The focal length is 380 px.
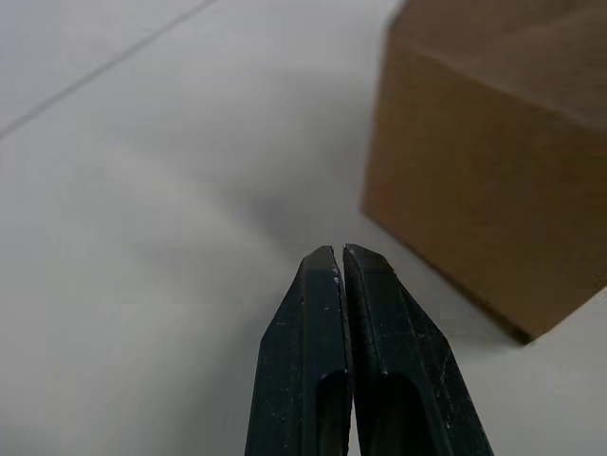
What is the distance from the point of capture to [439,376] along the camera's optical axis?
59 mm

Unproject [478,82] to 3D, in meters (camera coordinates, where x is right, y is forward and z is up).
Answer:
(0.032, 0.068, 0.027)

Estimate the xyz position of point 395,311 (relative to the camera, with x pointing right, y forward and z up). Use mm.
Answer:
(17, 67, -15)

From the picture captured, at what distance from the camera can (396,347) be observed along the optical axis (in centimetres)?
6.1

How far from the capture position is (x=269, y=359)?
0.204 ft

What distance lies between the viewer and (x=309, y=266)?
0.262ft

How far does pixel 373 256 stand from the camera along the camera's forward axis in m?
0.083

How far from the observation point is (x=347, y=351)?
0.198ft

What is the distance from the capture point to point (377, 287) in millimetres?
72

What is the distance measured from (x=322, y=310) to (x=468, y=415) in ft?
0.090

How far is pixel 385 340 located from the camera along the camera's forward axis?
0.062 m

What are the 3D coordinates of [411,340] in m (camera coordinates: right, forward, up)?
(0.018, 0.063, -0.019)

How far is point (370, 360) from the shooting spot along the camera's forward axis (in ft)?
0.200
